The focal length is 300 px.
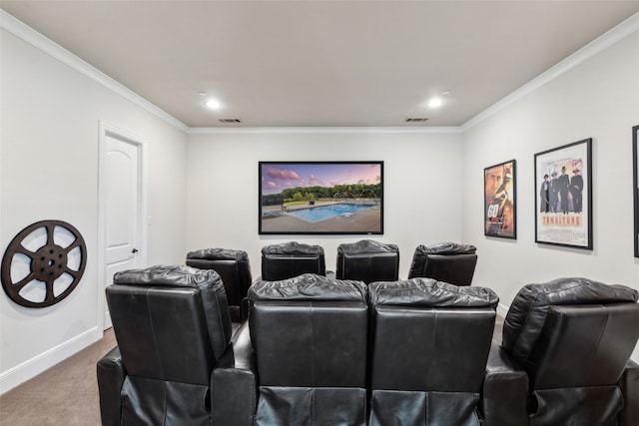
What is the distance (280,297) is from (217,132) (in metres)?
4.60

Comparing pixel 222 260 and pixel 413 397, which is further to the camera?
pixel 222 260

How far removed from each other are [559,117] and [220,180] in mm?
4858

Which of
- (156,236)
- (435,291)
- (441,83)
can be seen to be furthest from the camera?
(156,236)

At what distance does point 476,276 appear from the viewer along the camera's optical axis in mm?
4816

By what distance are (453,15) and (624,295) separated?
84.1 inches

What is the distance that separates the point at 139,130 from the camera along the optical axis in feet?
13.3

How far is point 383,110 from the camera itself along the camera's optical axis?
14.4 ft

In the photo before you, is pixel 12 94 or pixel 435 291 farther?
pixel 12 94

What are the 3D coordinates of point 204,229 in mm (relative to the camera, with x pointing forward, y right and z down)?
(5398, -2061, 303)

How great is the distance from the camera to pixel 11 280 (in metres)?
2.43

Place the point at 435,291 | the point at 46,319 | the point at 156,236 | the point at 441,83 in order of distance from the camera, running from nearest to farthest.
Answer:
the point at 435,291, the point at 46,319, the point at 441,83, the point at 156,236

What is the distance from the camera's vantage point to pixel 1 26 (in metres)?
2.36

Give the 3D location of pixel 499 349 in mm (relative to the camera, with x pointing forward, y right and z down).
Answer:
(1783, 1064, 808)

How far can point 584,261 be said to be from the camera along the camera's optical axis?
2.84 m

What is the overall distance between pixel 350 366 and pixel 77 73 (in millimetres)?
3718

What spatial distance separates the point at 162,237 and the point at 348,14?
3.98 metres

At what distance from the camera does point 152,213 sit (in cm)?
435

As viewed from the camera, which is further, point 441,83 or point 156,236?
point 156,236

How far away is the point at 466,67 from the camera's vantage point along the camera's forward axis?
3117mm

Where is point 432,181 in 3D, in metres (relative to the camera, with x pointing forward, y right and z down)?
(5.36, 2.01, -0.57)

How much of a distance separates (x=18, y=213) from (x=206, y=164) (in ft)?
10.1

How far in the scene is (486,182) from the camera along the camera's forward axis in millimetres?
4527
